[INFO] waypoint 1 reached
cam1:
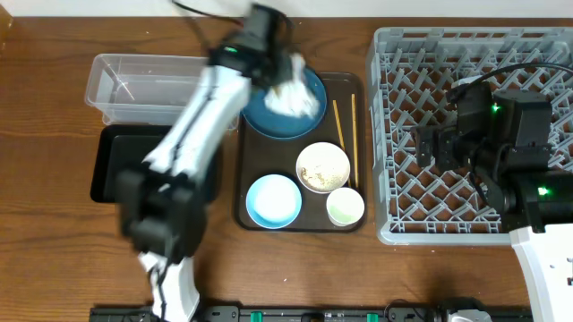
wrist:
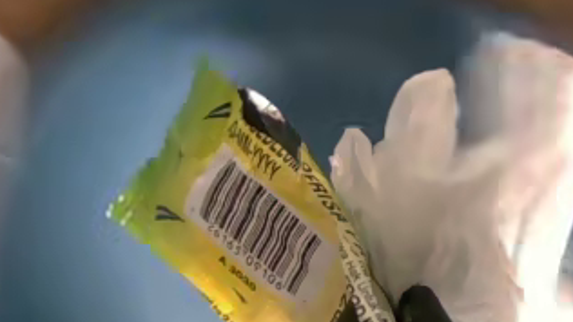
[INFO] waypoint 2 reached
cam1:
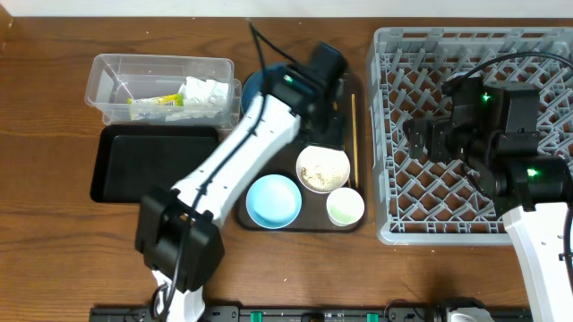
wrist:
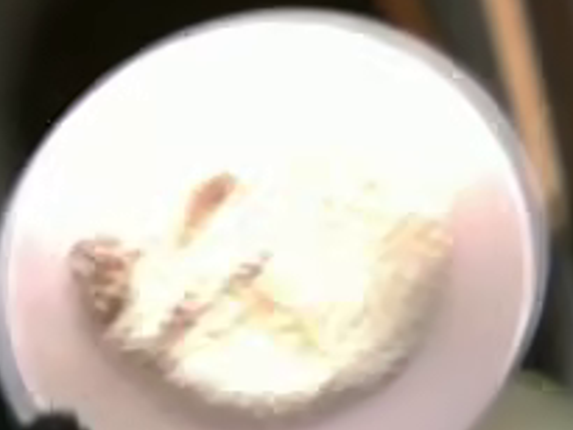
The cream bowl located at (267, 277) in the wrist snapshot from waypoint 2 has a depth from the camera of 24.4cm.
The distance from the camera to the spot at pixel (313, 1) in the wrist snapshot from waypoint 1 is 23.5cm.
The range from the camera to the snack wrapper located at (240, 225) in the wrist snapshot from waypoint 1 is 13.3cm.
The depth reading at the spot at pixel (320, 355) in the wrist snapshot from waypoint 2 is 24.0cm.
